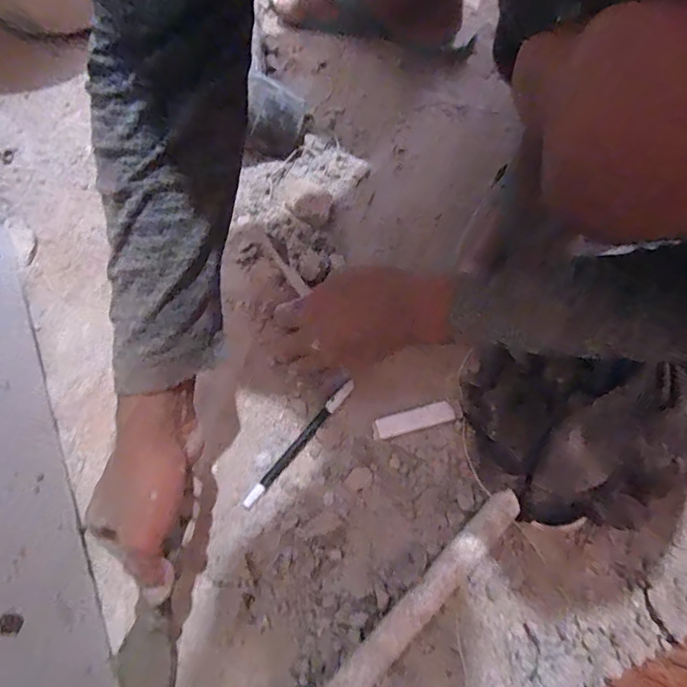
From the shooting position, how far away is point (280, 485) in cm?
43.5

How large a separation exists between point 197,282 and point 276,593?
0.271 meters

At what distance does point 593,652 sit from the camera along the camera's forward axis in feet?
1.293

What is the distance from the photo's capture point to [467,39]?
656mm

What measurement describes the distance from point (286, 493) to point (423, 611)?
149 mm

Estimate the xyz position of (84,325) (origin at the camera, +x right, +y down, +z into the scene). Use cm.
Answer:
(-26.5, -1.9, 49.5)

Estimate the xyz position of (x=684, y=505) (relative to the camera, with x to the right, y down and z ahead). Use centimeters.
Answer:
(30.9, 14.7, 43.0)

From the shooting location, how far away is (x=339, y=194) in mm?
543

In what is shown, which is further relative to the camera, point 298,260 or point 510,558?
point 298,260

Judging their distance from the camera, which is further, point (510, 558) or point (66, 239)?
point (66, 239)

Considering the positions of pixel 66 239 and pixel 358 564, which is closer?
pixel 358 564

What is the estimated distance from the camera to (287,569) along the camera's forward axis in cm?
41.0

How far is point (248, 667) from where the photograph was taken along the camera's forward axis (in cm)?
39.4

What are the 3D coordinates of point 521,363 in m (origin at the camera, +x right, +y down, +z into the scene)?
(0.163, 0.018, 0.434)

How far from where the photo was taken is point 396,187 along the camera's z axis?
0.556 meters

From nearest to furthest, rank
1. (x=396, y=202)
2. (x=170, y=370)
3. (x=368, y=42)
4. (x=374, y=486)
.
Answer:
1. (x=170, y=370)
2. (x=374, y=486)
3. (x=396, y=202)
4. (x=368, y=42)

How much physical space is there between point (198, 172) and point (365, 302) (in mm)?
151

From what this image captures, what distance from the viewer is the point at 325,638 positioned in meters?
0.398

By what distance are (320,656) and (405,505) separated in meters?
0.139

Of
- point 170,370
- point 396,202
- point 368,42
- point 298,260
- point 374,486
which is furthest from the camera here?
point 368,42

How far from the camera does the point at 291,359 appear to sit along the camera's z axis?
16.32 inches

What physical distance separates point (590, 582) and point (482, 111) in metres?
0.527

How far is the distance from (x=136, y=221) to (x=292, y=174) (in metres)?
0.290
